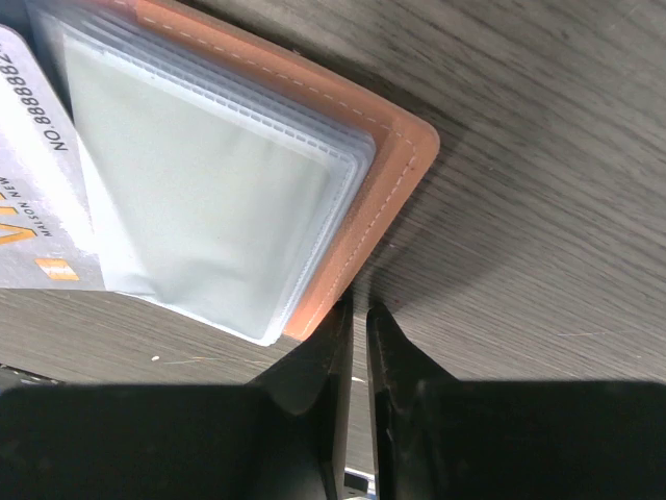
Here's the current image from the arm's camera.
The segment joining the pale credit card near <2, 197> and the card holder near <389, 156> has a length of 9 cm.
By my estimate, point <546, 435> is 3 cm from the camera.
Measured from the camera, the farther of the pale credit card near <2, 197> and point <405, 125> is the pale credit card near <2, 197>.
Point <402, 144> and point <260, 314> are 7 cm apart.
Point <607, 264> has a depth from the camera of 11 cm.
The camera depth at point <531, 36> is 7 cm.
Out of the card holder near <389, 156> and point <260, 314>, closest to the camera is the card holder near <389, 156>.
Point <385, 193> has a depth from the camera of 10 cm.
